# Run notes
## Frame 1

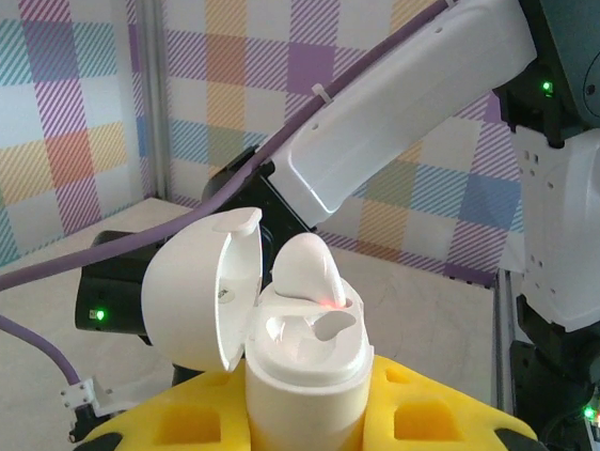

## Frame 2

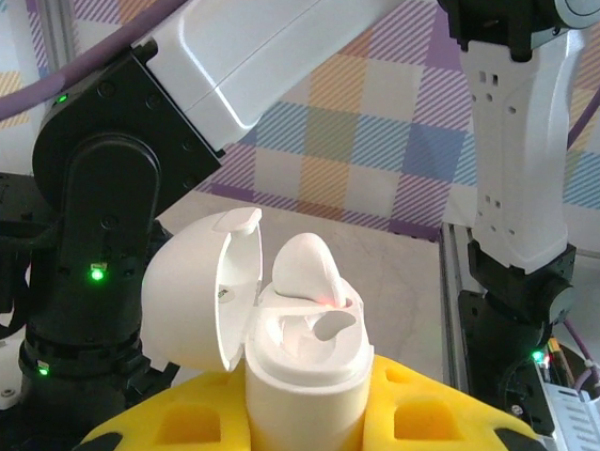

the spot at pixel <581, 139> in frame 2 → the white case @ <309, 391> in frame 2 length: 729 mm
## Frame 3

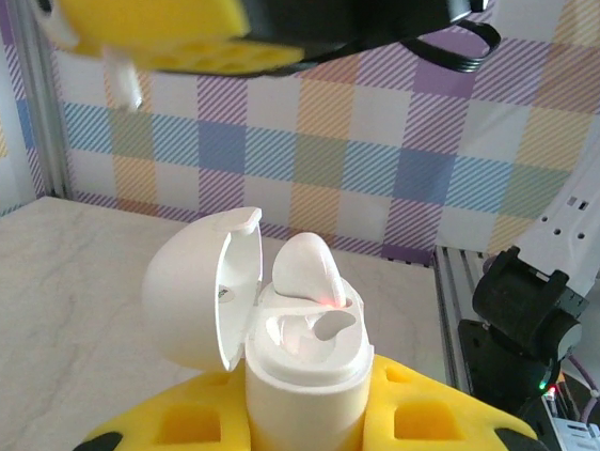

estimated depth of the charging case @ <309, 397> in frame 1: 59 mm
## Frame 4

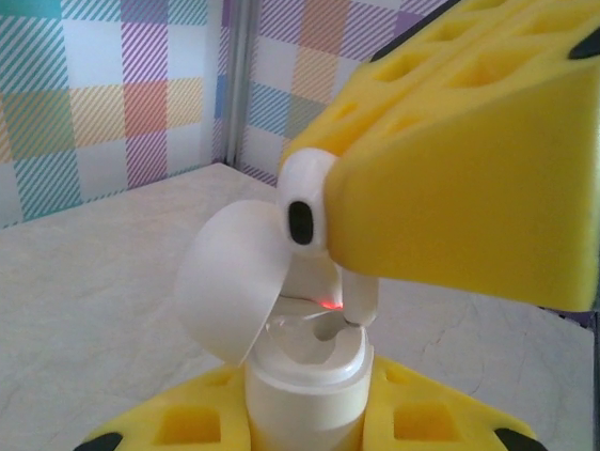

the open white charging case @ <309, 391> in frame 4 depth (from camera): 58 mm
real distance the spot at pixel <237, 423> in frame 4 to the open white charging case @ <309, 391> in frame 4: 13 mm
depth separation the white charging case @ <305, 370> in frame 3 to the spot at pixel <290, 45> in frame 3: 48 mm
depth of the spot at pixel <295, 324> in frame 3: 72 mm
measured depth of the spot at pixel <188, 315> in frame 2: 65 mm
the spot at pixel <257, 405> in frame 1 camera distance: 63 mm
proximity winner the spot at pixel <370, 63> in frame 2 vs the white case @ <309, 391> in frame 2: the white case @ <309, 391> in frame 2
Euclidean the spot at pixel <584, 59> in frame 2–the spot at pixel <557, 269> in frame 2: 401 mm
